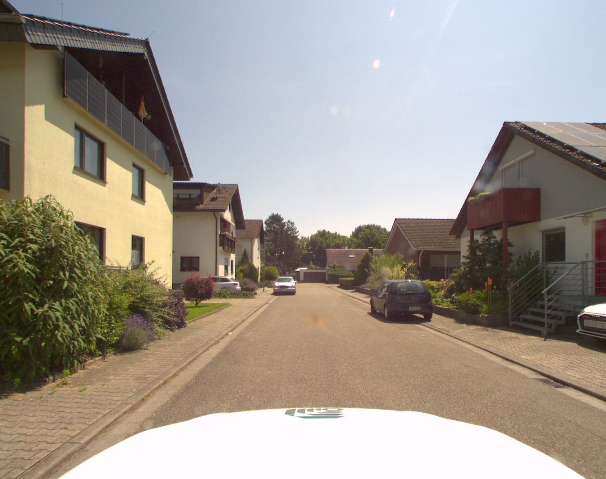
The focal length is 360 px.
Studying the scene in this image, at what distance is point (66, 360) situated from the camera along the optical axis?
5410mm

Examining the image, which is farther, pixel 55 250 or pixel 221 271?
pixel 221 271

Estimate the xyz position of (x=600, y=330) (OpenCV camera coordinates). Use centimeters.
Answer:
(633, 191, 738)

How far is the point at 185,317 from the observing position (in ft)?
34.7

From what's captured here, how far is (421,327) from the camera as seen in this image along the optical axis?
10.3m

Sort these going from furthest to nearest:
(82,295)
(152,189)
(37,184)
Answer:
1. (152,189)
2. (37,184)
3. (82,295)

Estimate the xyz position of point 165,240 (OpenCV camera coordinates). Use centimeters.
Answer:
(-655, 8, 1737)

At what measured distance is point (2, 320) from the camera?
453cm

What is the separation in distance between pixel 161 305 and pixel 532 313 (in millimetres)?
10911

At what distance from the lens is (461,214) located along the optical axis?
1785cm

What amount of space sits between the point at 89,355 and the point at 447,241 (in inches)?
1007

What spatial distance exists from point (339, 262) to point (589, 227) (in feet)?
198

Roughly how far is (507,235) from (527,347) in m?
8.50

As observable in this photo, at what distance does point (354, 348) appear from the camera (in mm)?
6991

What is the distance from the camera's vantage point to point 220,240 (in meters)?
28.3

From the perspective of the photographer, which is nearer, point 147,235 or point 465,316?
point 465,316

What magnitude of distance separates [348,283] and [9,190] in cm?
3475

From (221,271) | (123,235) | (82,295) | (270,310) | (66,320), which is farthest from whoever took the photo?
(221,271)

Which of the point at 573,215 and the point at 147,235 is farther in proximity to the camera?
the point at 147,235

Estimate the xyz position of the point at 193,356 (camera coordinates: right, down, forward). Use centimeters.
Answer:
(-204, 216, 655)

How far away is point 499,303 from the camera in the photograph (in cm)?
1078

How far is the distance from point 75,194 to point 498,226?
15419 millimetres

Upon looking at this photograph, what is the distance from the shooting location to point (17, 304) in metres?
4.95
